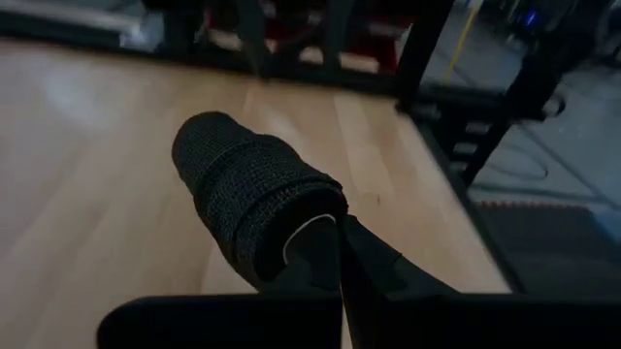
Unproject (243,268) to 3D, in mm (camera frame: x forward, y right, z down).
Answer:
(109, -24, 32)

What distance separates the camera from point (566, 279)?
461 millimetres

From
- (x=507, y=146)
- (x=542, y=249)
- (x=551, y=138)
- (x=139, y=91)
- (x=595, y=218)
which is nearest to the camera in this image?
(x=139, y=91)

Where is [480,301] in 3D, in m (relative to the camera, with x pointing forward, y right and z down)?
(0.036, 0.020, 0.014)

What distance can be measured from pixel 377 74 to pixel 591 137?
3257 millimetres

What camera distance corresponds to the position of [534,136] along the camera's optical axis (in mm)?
2537

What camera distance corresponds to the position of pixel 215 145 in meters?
0.130

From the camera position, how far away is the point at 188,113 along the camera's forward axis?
384 millimetres

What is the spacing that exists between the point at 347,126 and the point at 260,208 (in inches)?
13.74

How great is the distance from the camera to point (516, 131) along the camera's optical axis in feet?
8.386

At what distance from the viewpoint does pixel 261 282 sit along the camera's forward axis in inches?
4.15

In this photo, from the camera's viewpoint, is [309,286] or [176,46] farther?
[176,46]

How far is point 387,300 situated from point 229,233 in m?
0.068

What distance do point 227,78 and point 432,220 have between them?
361 millimetres

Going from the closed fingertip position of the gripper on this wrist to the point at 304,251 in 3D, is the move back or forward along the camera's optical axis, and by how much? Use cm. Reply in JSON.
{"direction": "back", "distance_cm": 3.2}

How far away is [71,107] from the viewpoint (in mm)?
352

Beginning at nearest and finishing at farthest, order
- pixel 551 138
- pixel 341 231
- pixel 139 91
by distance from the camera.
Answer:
1. pixel 341 231
2. pixel 139 91
3. pixel 551 138

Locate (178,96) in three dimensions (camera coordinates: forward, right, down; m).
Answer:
(0.414, -0.178, -0.107)

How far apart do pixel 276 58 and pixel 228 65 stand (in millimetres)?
76

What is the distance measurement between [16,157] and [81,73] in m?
0.187

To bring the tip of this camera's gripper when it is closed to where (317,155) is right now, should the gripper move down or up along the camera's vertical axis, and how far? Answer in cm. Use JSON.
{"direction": "up", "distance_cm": 4.4}

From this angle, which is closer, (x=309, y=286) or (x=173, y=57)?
(x=309, y=286)

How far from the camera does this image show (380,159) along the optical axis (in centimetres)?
38.6

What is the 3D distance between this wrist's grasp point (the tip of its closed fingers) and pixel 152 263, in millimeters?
174

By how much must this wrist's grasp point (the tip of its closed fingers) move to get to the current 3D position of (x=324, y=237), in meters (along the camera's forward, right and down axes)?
(-0.024, -0.007, -0.003)

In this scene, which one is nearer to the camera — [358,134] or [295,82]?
[358,134]

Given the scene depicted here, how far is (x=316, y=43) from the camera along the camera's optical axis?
0.479 m
